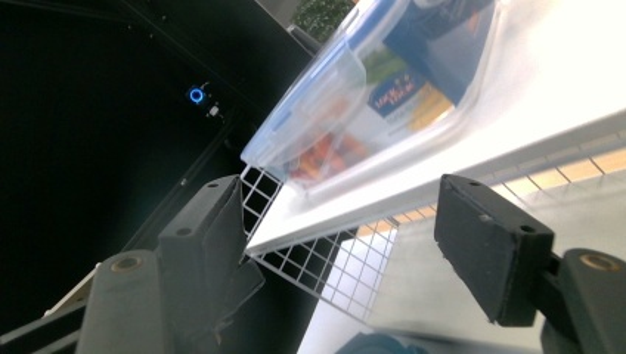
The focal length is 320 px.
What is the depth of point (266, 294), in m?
1.23
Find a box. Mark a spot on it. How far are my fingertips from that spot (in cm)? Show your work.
Where the fingertips would meet: at (337, 195), depth ~ 11.2 cm
Box: at (374, 96), depth ~ 16.3 cm
Ahead = object depth - fingertip depth = 16.3 - 11.2 = 5.1 cm
Right of the fingertips ~ 2.2 cm
Down from the fingertips ~ -4.7 cm
Straight-line distance = sqrt(ahead**2 + right**2 + down**2) = sqrt(5.1**2 + 2.2**2 + (-4.7)**2) = 7.3 cm
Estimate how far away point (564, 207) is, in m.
0.28
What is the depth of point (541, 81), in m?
0.12
